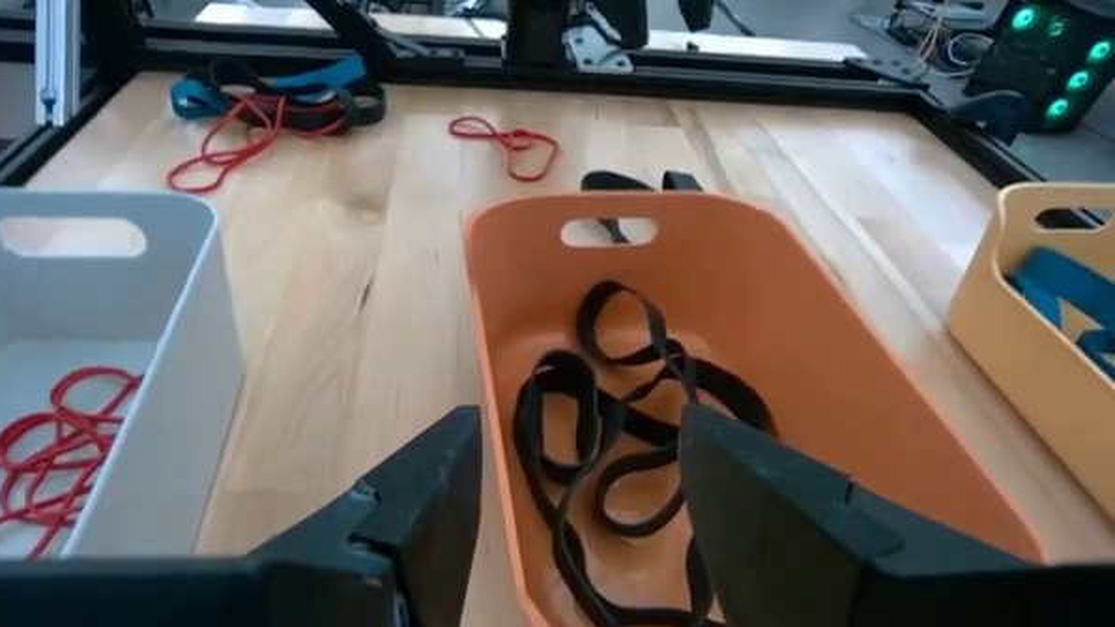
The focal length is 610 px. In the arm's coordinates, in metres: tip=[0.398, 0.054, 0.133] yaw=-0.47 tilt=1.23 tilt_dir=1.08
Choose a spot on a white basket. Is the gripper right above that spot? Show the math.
White basket: at (27, 317)
Going straight down, the gripper lands at: (540, 603)
Gap right in the picture ~ -0.229 m
Gap up in the picture ~ 0.145 m
Picture right, in the arm's axes = (cos(yaw), sin(yaw)) = (cos(-0.47), sin(-0.47)) = (0.892, -0.453)
Picture up, in the arm's axes = (-sin(yaw), cos(yaw)) = (0.453, 0.892)
Move = gap right * picture right + gap up * picture up = -0.229 * (0.892, -0.453) + 0.145 * (0.453, 0.892) = (-0.139, 0.233) m
Goal = tip + move = (0.398, 0.054) + (-0.139, 0.233) = (0.259, 0.287) m
Length of the move = sqrt((-0.139)**2 + 0.233**2) = 0.271 m
Lined up (within 0.02 m)? 0.271 >= 0.02, so no
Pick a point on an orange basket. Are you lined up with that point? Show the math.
Orange basket: at (764, 319)
Going straight down, the gripper lands at: (540, 603)
Gap right in the picture ~ 0.110 m
Gap up in the picture ~ 0.148 m
Picture right, in the arm's axes = (cos(yaw), sin(yaw)) = (cos(-0.47), sin(-0.47)) = (0.892, -0.453)
Picture up, in the arm's axes = (-sin(yaw), cos(yaw)) = (0.453, 0.892)
Move = gap right * picture right + gap up * picture up = 0.110 * (0.892, -0.453) + 0.148 * (0.453, 0.892) = (0.165, 0.082) m
Goal = tip + move = (0.398, 0.054) + (0.165, 0.082) = (0.563, 0.136) m
Length of the move = sqrt(0.165**2 + 0.082**2) = 0.184 m
Lined up (within 0.02 m)? 0.184 >= 0.02, so no
